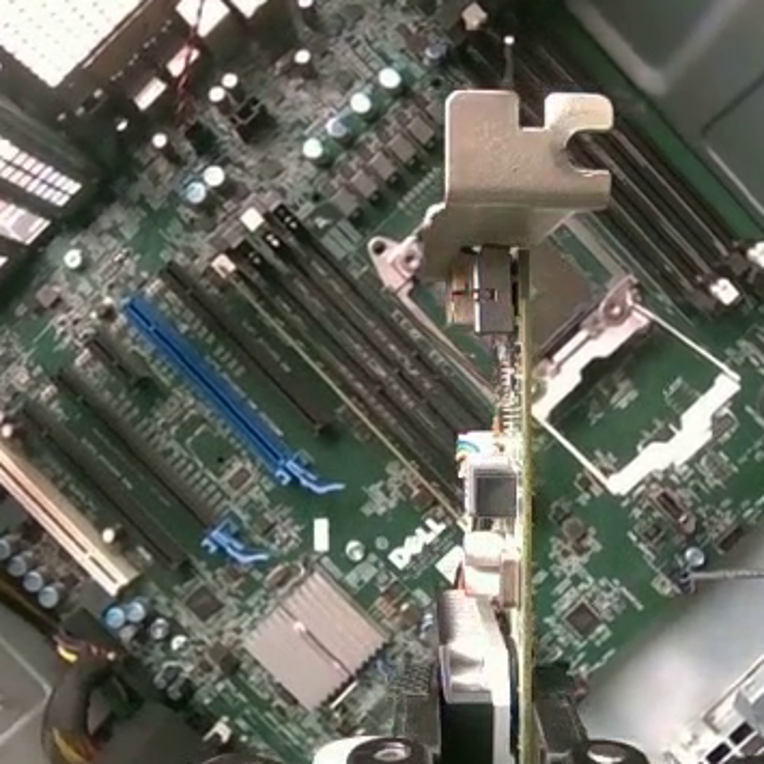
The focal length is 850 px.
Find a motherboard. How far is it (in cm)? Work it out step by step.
Pixel: (205, 435)
Endpoints: (150, 134), (614, 655)
Size in pixels = √((614 - 150)² + (655 - 134)²) = 698 px
Actual size ≈ 28.2 cm
Distance = focal length · actual size / size in pixels = 850 · 28.2 / 698 = 34.3 cm
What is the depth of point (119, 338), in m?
0.34
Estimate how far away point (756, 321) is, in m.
0.35
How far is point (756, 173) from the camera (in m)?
0.32
